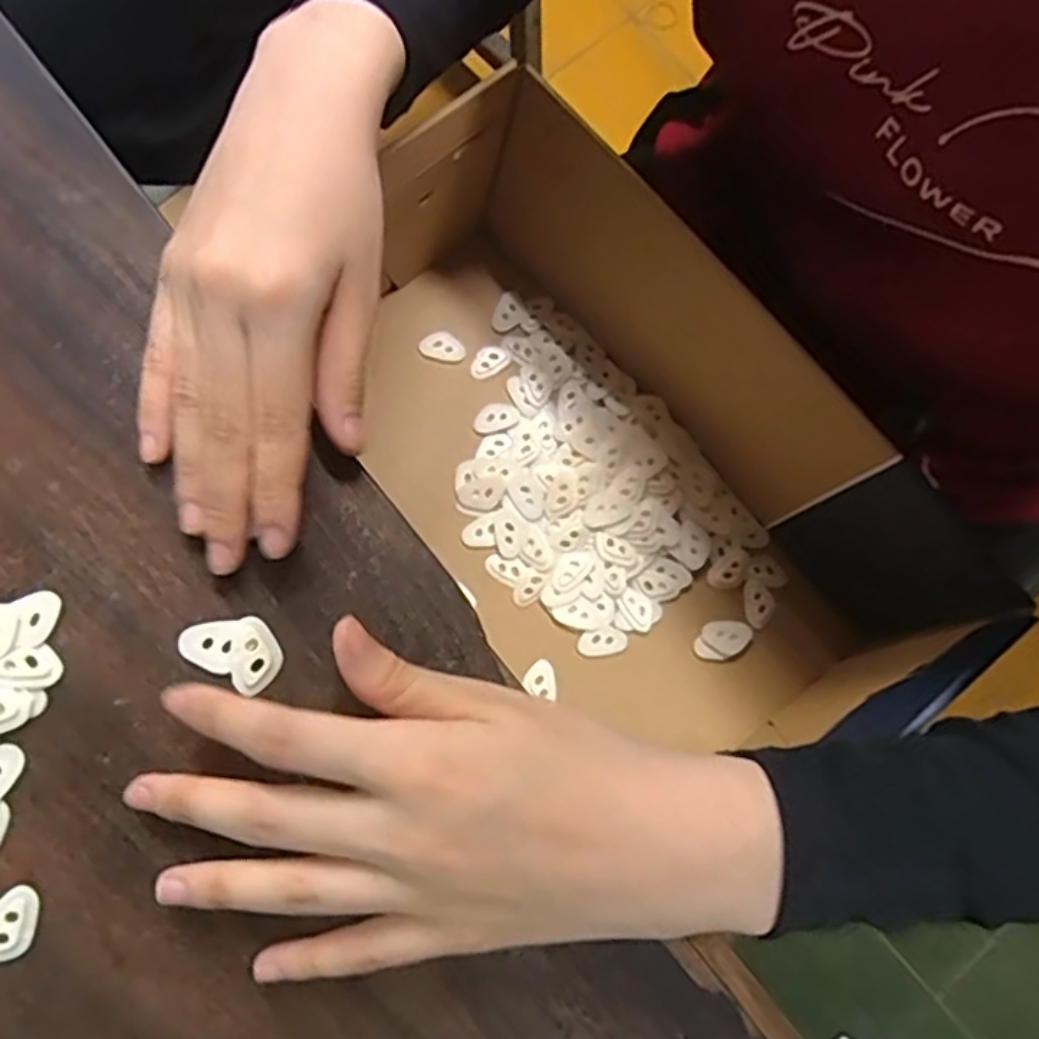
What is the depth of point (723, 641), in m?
0.433
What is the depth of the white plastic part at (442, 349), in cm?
46.7
